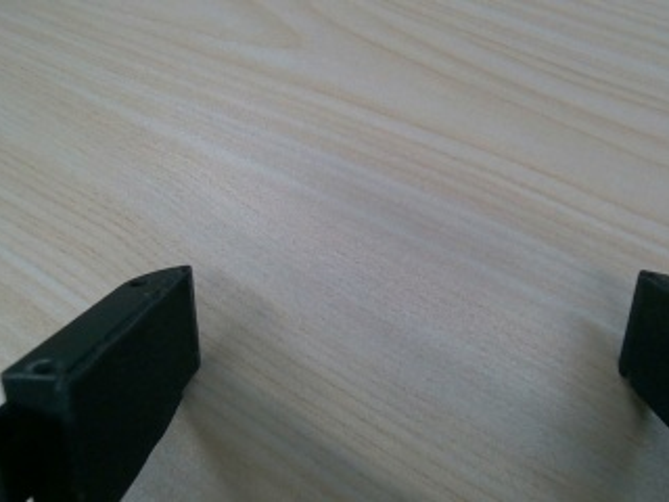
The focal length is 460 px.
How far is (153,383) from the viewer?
2.69 inches

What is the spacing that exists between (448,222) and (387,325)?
31mm

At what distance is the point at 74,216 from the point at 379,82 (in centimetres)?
9.2

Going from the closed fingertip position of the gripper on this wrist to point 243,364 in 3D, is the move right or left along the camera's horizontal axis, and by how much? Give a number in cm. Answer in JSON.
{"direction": "left", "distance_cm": 3.6}

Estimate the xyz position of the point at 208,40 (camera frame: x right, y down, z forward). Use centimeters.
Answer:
(-4.1, -6.8, 14.9)

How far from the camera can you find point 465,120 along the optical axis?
12.9cm

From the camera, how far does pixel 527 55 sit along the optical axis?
140 mm

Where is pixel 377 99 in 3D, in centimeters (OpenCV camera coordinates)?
(1.3, -4.5, 13.4)

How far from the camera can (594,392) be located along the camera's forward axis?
0.308 ft

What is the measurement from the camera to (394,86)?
13.6cm

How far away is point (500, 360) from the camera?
98mm

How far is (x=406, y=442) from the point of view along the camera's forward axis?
0.092m

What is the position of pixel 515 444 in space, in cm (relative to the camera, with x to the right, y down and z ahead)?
(3.7, 4.0, 9.0)

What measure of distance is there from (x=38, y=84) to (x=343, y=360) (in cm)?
12.6

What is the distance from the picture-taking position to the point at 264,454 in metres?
0.092

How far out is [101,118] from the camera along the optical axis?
13.6cm

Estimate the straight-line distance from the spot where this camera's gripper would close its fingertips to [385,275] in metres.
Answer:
0.005

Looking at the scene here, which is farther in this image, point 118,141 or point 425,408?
point 118,141

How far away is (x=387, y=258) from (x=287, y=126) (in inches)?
1.97

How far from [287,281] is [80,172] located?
6.7 centimetres

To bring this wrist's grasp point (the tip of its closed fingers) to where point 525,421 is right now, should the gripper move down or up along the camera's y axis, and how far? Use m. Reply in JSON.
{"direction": "down", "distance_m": 0.029}

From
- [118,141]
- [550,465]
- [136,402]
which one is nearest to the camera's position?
[136,402]

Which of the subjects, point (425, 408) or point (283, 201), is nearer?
point (425, 408)

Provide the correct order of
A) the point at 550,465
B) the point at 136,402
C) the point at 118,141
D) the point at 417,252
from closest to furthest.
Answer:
1. the point at 136,402
2. the point at 550,465
3. the point at 417,252
4. the point at 118,141

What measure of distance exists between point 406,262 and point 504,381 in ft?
0.114

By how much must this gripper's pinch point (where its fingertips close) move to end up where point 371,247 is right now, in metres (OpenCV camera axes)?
(-0.007, -0.007, 0.001)
